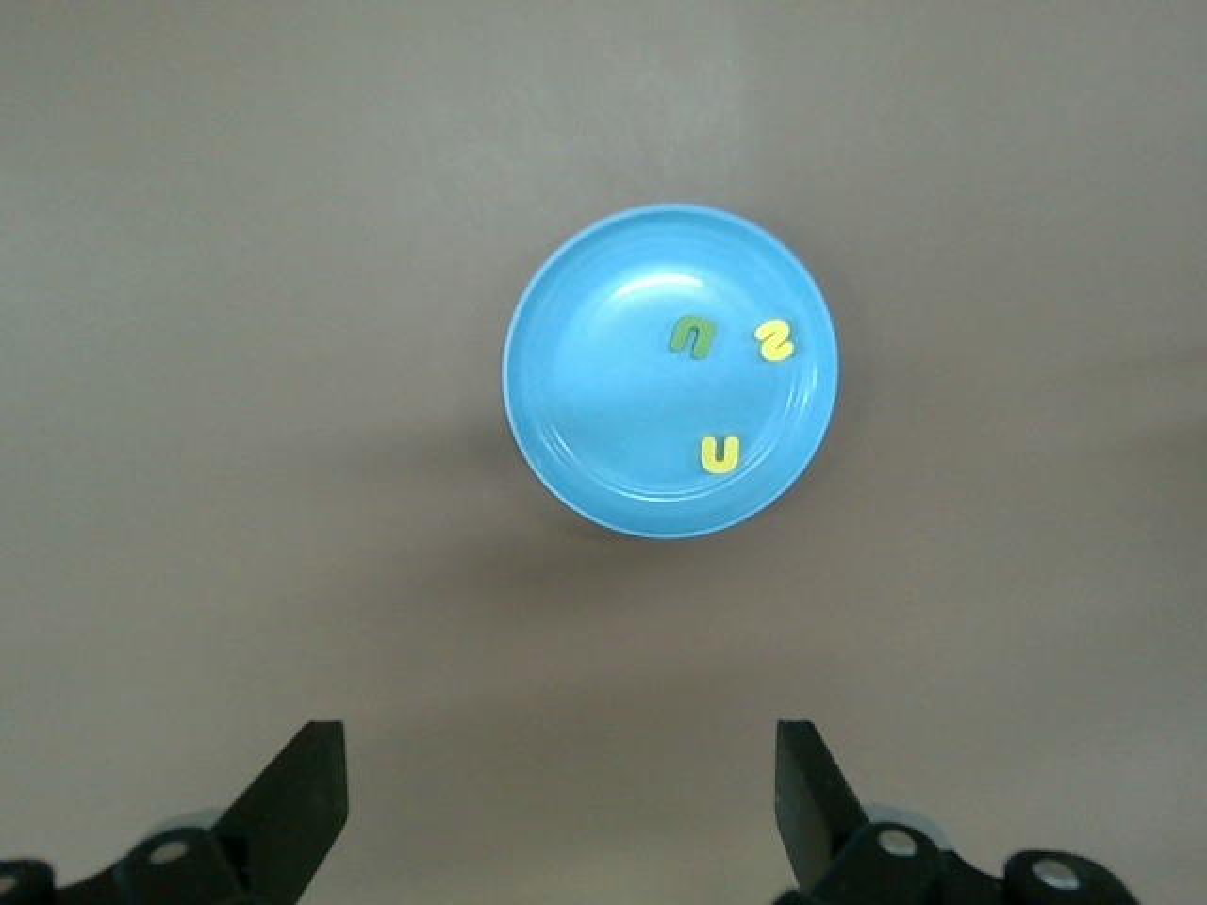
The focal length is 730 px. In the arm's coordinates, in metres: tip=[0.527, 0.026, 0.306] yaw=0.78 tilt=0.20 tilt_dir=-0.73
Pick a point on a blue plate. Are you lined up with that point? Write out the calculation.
Blue plate: pixel (587, 425)
Going straight down, the gripper lands at: (585, 426)
Gap right in the image ~ 0.001 m
Gap up in the image ~ 0.000 m
Image right, in the arm's axes = (cos(yaw), sin(yaw)) = (cos(0.78), sin(0.78)) = (0.711, 0.703)
Image up, in the arm's axes = (-sin(yaw), cos(yaw)) = (-0.703, 0.711)
Move = gap right * image right + gap up * image up = 0.001 * (0.711, 0.703) + 0.000 * (-0.703, 0.711) = (0.001, 0.001) m
New position = tip + move = (0.527, 0.026) + (0.001, 0.001) = (0.528, 0.027) m
Distance to move = sqrt(0.001**2 + 0.001**2) = 0.001 m
Lined up (within 0.02 m)? 0.001 < 0.02, so yes
